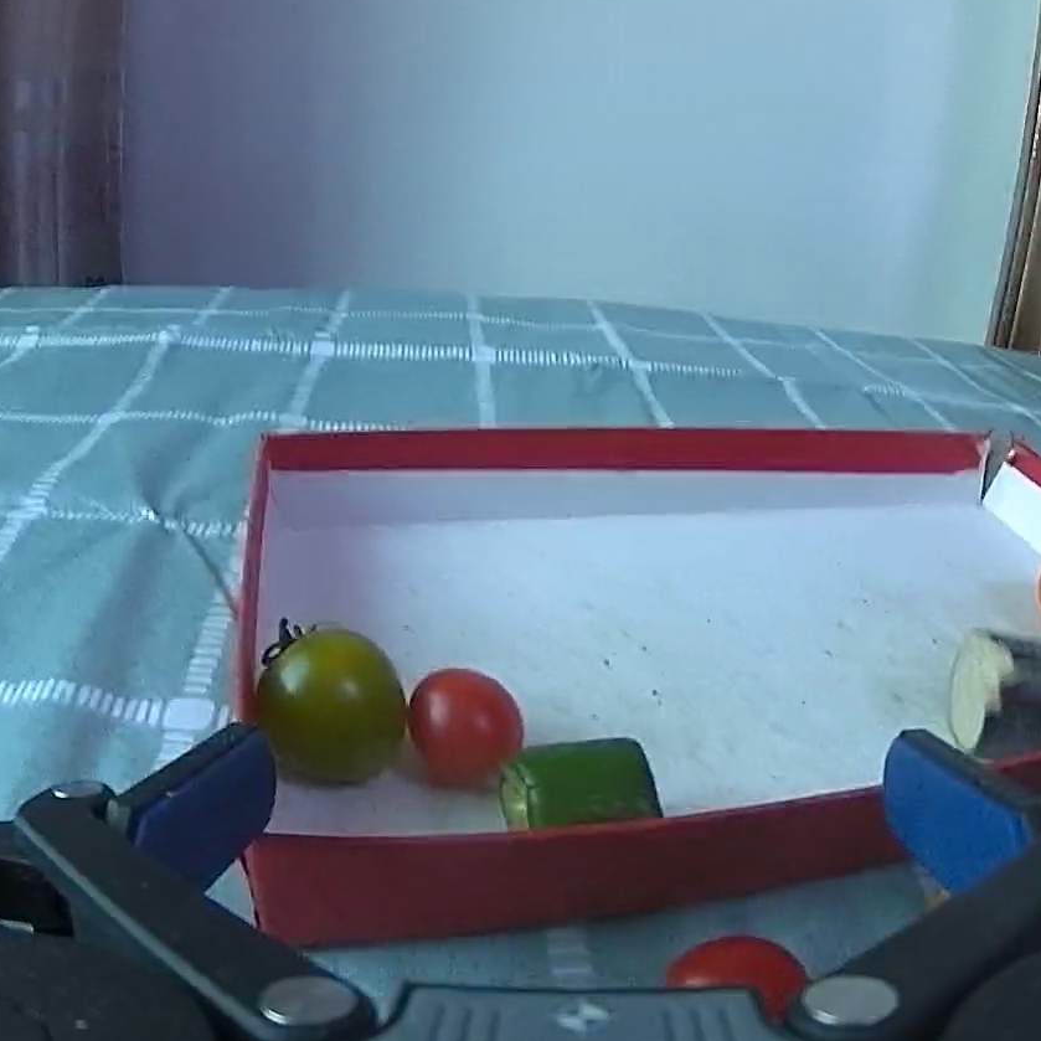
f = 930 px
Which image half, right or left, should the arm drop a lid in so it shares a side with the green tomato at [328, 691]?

Left

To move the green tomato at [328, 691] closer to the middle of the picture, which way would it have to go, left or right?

Right

